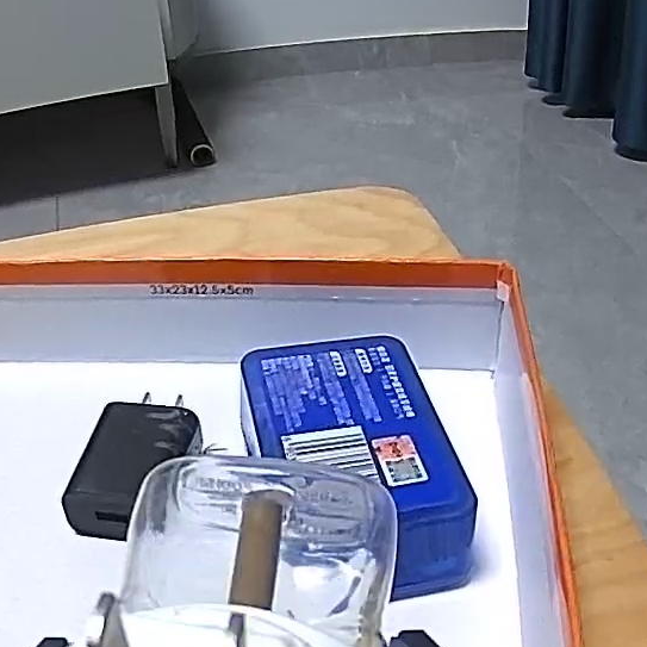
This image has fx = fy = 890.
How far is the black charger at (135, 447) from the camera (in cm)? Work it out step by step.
Actual size ≈ 5.8 cm
Edge pixels: (70, 523), (180, 397)
Size in pixels = √((180 - 70)² + (523 - 397)²) = 167 px
Depth = focal length · actual size / size in pixels = 890 · 5.8 / 167 = 30.9 cm
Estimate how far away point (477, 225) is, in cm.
120.6
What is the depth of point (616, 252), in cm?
113.4
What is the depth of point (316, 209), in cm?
45.9
